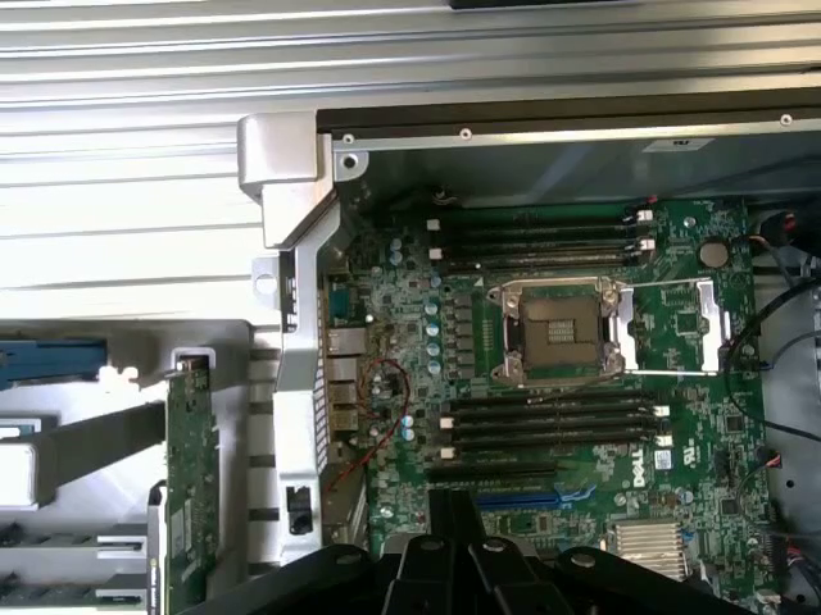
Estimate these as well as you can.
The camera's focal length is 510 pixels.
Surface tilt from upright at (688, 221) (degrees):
88°
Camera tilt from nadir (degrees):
5°
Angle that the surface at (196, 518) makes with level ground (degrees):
86°
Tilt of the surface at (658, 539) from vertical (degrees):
87°
